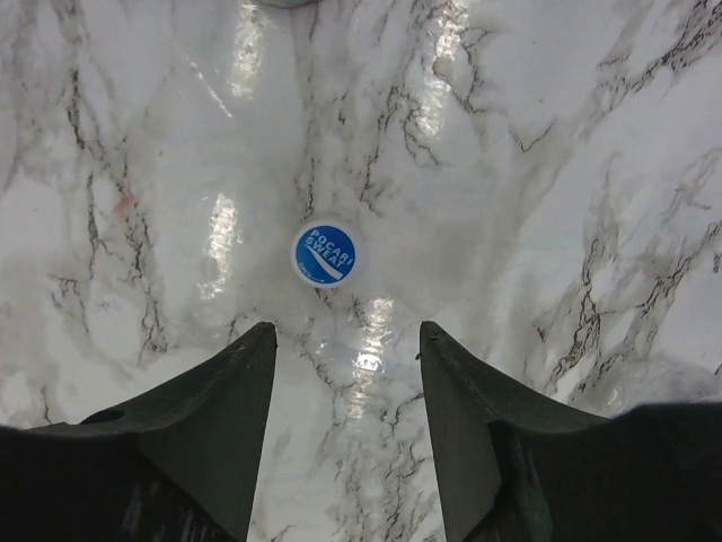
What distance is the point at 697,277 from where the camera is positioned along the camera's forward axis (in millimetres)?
196

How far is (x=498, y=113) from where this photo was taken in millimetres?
177

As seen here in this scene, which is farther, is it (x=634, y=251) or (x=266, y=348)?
(x=634, y=251)

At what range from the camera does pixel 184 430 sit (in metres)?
0.074

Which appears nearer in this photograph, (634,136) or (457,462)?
(457,462)

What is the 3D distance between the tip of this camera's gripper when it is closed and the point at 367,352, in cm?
6.4

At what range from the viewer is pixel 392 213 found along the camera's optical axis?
0.190 metres

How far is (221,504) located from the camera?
0.092 metres

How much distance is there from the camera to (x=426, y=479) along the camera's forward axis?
23.1 cm

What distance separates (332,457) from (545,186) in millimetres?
166

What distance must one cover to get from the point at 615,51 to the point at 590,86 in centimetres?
1.5

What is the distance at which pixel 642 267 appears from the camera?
0.639 ft

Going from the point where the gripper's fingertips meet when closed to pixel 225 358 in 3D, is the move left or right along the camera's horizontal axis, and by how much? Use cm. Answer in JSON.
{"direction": "left", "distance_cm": 2.8}

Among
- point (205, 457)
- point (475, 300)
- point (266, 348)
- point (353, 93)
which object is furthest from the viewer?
point (475, 300)

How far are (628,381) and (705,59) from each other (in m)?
0.141

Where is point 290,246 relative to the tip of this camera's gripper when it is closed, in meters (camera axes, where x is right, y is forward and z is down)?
(-0.026, 0.046, -0.031)

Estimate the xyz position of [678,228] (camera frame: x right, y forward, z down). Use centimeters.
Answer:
(13.6, 18.9, -1.9)

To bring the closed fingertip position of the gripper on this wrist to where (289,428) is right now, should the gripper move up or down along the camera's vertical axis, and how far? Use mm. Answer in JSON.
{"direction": "down", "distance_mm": 59}

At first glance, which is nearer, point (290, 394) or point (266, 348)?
point (266, 348)

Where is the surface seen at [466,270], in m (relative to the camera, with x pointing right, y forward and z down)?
(0.045, 0.197, -0.001)

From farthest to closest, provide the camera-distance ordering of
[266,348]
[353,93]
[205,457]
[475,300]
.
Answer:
[475,300]
[353,93]
[266,348]
[205,457]

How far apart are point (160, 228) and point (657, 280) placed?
0.728 ft

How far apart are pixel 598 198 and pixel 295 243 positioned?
129mm

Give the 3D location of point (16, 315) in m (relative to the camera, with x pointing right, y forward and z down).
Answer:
(-0.165, 0.208, 0.020)

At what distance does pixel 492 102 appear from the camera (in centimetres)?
17.6

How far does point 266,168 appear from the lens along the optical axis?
185mm

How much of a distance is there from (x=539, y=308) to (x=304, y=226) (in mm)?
113
